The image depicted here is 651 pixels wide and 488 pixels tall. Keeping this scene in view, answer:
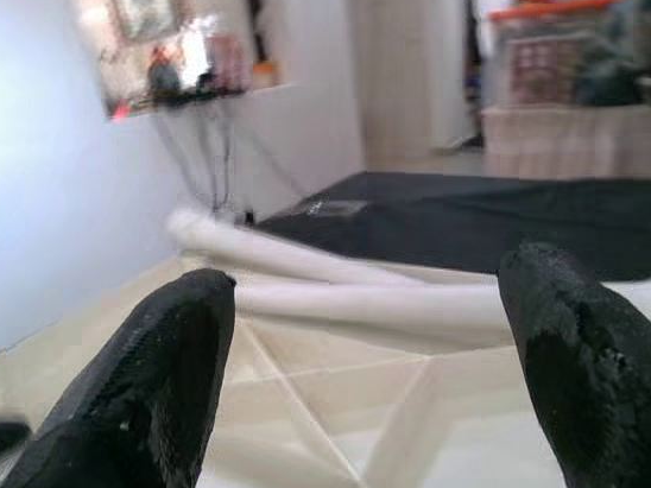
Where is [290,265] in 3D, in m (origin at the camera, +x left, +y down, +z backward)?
(0.032, 0.019, -0.445)

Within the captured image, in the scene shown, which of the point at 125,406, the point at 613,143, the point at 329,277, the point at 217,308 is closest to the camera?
the point at 125,406

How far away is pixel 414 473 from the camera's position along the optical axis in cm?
25.4

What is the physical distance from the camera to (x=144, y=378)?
6.6cm

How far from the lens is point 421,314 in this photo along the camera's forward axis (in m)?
0.334

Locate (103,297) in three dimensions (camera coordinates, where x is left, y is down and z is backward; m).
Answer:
(0.216, 0.052, -0.473)

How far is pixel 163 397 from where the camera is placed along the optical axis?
0.221 feet

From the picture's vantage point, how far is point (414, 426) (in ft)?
0.923

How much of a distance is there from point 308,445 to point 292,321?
12.6 centimetres

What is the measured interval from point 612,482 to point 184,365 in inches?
2.41

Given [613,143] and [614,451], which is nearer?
[614,451]

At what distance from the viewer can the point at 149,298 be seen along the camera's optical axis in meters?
0.081

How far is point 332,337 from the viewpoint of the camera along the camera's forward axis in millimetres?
365

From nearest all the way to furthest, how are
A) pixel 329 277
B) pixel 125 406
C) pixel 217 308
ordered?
1. pixel 125 406
2. pixel 217 308
3. pixel 329 277

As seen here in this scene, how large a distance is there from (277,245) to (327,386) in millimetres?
188

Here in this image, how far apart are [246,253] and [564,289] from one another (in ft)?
1.352

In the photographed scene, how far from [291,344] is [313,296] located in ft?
0.141

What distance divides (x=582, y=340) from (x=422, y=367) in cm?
26.3

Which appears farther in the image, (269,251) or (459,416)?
(269,251)

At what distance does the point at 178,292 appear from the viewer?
82 mm

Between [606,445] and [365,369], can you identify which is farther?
[365,369]

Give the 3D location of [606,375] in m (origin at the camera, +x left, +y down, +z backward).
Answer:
(-0.038, 0.018, -0.065)

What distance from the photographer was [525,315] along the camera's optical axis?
0.281 ft
